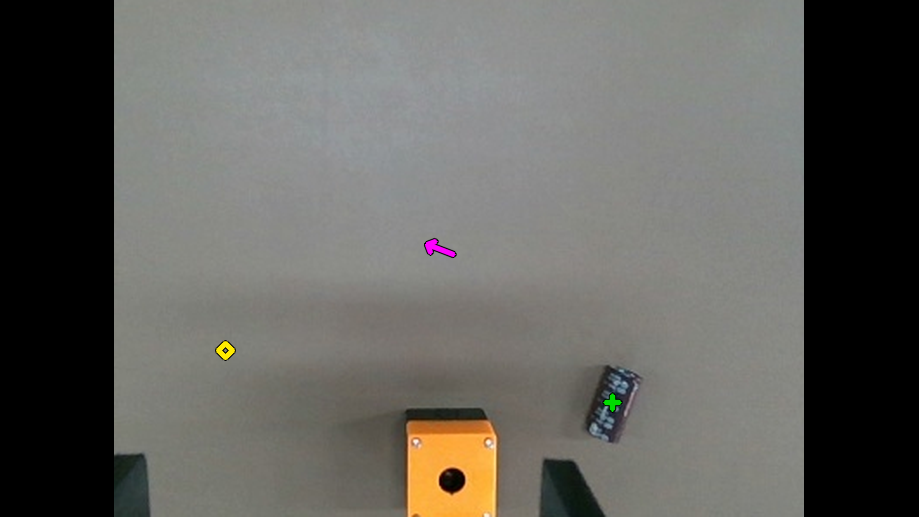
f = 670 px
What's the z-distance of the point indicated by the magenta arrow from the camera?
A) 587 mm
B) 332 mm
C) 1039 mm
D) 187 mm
A)
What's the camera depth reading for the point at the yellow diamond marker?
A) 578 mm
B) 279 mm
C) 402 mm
A)
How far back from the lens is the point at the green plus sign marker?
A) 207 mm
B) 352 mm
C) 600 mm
C)
